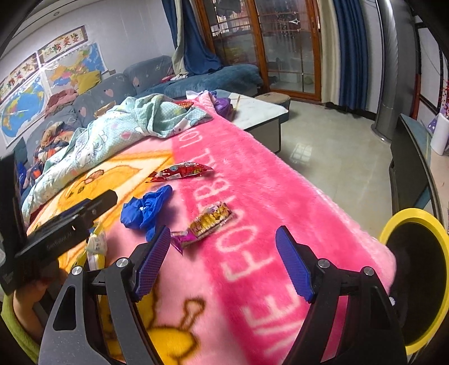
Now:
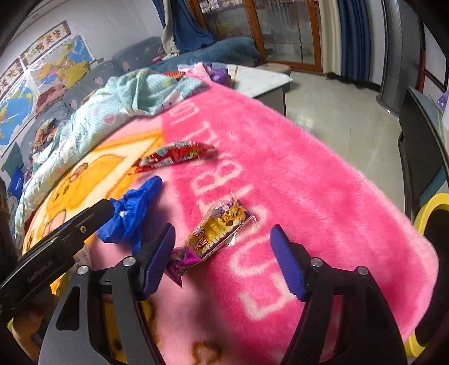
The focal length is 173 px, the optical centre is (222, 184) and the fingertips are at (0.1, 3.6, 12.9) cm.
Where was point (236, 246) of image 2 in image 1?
[221, 233]
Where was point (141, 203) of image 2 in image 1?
[158, 201]
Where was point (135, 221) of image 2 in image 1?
[153, 213]
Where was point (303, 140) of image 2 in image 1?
[276, 166]
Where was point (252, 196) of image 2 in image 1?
[235, 203]
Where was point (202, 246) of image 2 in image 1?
[198, 230]
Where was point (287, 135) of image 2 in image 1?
[265, 162]
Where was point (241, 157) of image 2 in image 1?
[230, 177]
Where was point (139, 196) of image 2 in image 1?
[157, 196]
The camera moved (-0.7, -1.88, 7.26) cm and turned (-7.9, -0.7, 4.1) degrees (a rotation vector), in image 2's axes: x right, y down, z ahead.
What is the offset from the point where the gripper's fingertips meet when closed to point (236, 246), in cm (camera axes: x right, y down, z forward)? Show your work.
Match in image 1: (221, 233)
Lens distortion: small
Without the rotation = (221, 233) rotated by (7.9, 0.7, -4.1) degrees = (226, 208)
Parallax in y = 208 - 246 = -38 px
Pixels from centre = 208 - 184 = 24 px
Depth = (focal length · move down - pixels from centre · move ahead) / parallax = (173 · (-1.88) - 24 · 7.26) / (-38) = (-325.24 - 174.24) / (-38) = -499.48 / (-38) = 13.1 cm
Right of the camera ≈ 1.1 cm
Down from the camera ≈ 4.9 cm
From the fingertips = (right, down, depth) - fingertips = (1.1, 4.9, 13.1) - (0.1, 3.6, 12.9) = (1.0, 1.3, 0.2) cm
Would the fingertips close on that exact spot? maybe
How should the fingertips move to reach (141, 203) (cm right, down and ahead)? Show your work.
Match in image 1: (158, 201)
Lens distortion: too large to triangulate
Depth ≈ 14.7 cm
Right of the camera ≈ -7.6 cm
Down from the camera ≈ 1.8 cm
From the fingertips = (right, down, depth) - fingertips = (-7.6, 1.8, 14.7) - (0.1, 3.6, 12.9) = (-7.7, -1.8, 1.8) cm
Would the fingertips close on that exact spot? no
